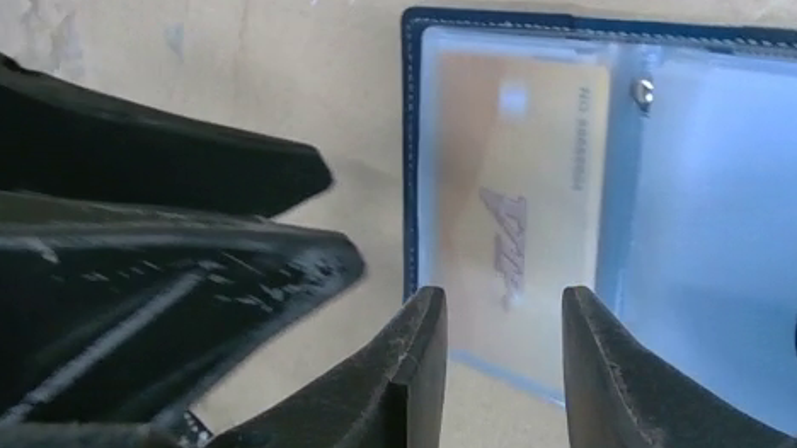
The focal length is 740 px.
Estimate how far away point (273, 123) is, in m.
0.275
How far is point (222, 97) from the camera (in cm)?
29.5
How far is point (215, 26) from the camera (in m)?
0.288
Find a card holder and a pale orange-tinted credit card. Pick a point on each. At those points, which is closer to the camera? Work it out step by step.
Card holder: pixel (770, 179), depth ≈ 14.6 cm
Pale orange-tinted credit card: pixel (520, 106), depth ≈ 18.5 cm
Comparison: 14.6 < 18.5
Answer: card holder
